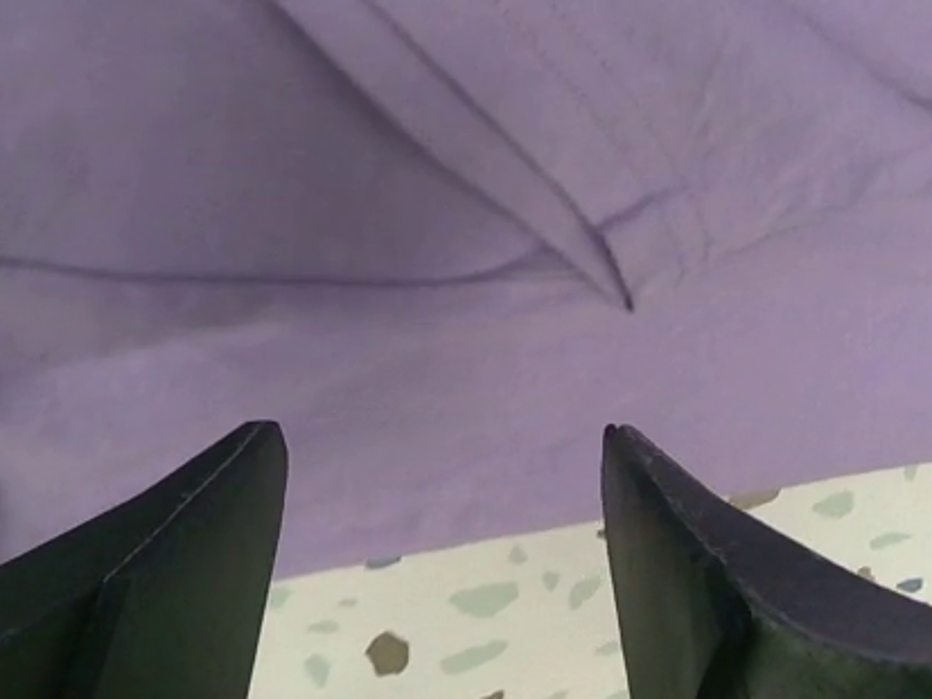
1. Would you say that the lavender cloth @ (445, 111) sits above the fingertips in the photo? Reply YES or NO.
YES
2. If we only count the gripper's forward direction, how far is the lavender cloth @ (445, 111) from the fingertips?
Approx. 58 mm
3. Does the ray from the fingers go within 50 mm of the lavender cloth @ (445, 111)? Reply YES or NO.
YES
